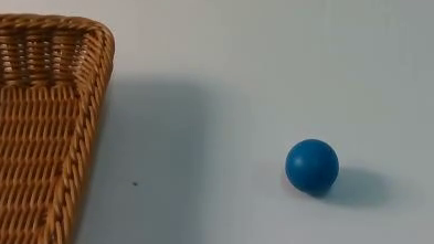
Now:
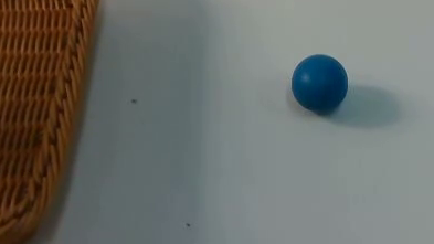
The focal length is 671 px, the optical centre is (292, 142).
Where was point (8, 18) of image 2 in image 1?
[18, 107]
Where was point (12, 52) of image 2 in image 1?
[21, 138]
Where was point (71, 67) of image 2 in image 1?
[78, 150]
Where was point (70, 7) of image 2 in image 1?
[77, 97]
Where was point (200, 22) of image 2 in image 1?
[199, 111]
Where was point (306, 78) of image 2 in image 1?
[299, 162]
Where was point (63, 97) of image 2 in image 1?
[70, 177]
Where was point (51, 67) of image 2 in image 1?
[57, 152]
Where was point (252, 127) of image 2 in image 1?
[247, 207]
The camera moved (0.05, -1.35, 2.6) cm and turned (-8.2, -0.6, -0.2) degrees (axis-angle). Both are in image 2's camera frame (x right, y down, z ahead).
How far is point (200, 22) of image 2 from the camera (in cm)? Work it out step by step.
In image 1: (199, 111)
Lens distortion: small
Corrected for the turn = (199, 111) rotated by (8.2, 0.6, 0.2) degrees = (205, 13)
Disparity in y = 13 - 22 = -9 px, too small to triangulate
Depth: about 58.2 cm
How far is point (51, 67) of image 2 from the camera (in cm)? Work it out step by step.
In image 1: (57, 152)
Lens distortion: small
Corrected for the turn = (57, 152) rotated by (8.2, 0.6, 0.2) degrees = (63, 55)
Disparity in x = 63 - 51 = 12 px
Pixels from centre = 63 - 292 = -229 px
Depth = (focal length * move right - pixels from centre * move ahead) / disparity = (671 * 0.05 - (-229) * 2.6) / 12 = (33.55 - (-595.4)) / 12 = 628.95 / 12 = 52.4 cm
